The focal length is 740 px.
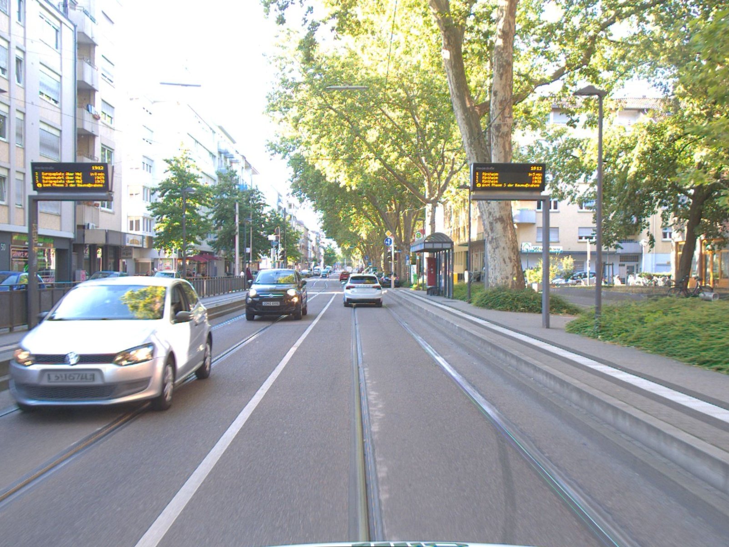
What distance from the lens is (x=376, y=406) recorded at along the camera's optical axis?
8482 millimetres

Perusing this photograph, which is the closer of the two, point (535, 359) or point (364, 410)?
point (364, 410)

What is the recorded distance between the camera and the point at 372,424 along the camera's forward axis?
754 cm

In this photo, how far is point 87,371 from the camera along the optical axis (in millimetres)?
7987

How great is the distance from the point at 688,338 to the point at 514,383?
8.93ft

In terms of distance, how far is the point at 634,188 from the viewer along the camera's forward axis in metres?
30.6

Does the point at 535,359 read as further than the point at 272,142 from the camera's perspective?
No

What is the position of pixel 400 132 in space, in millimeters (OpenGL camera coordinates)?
(2248, 8337, -45746)

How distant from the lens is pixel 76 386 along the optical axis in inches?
316

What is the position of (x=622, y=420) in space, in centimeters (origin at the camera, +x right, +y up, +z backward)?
(232, -126, -660)

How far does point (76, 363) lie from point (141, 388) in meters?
0.73

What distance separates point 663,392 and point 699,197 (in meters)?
30.5

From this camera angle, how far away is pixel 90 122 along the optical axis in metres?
44.4

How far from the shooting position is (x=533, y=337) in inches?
533

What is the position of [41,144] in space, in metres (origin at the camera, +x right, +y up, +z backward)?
(-16.73, 6.36, -38.26)

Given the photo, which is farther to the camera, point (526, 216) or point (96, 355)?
point (526, 216)

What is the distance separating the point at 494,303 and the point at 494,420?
56.2ft

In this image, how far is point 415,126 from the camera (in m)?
49.3

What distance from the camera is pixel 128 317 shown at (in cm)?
878

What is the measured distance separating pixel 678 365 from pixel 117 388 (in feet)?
23.1

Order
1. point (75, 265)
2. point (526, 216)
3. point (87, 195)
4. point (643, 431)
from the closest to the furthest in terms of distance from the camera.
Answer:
point (643, 431)
point (87, 195)
point (75, 265)
point (526, 216)

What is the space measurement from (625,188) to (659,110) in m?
4.31

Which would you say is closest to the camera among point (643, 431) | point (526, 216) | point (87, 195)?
point (643, 431)
